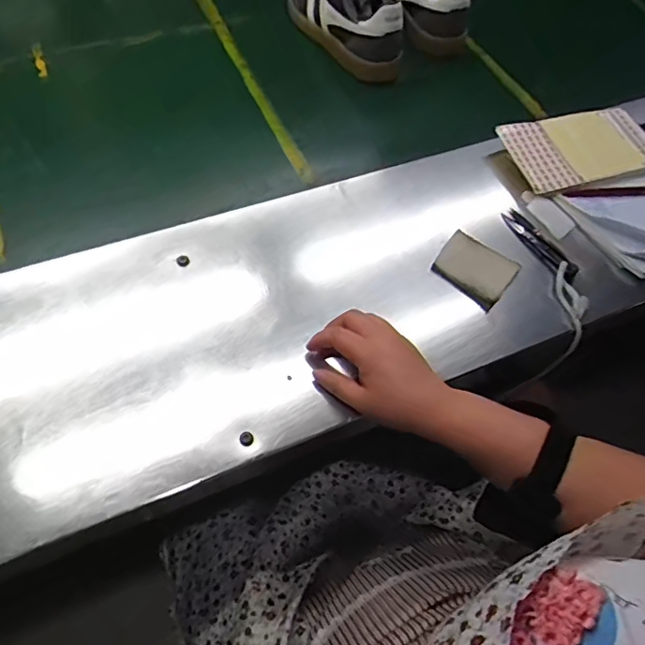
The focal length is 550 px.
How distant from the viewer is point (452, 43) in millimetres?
787

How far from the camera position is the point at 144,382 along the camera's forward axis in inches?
19.06

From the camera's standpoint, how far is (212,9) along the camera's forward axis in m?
0.835

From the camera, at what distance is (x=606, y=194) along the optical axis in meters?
0.633

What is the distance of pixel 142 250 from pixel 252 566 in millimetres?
325

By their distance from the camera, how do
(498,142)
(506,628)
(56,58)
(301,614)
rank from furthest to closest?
(56,58)
(498,142)
(301,614)
(506,628)

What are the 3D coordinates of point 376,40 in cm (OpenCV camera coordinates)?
(7.2, -37.5, 73.7)

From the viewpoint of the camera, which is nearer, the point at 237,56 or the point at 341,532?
the point at 341,532

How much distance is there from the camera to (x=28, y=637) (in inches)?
38.94

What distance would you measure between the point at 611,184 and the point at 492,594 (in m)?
0.533

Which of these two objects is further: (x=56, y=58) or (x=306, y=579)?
(x=56, y=58)

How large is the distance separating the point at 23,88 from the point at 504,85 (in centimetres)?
65.3

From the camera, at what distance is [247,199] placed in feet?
2.131

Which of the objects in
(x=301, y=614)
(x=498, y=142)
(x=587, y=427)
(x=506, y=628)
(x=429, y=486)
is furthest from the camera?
(x=587, y=427)

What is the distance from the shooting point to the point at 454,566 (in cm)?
46.1

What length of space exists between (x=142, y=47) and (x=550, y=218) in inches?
23.23

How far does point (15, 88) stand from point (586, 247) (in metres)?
0.723

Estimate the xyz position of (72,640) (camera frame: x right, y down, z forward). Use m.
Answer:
(-0.455, 0.580, 1.008)

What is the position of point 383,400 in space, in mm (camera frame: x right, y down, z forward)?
(50, 64, 450)

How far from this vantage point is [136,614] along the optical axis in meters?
1.037

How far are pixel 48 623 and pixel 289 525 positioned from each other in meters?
0.717

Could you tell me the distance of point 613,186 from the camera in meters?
0.635

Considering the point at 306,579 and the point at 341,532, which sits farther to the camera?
the point at 341,532
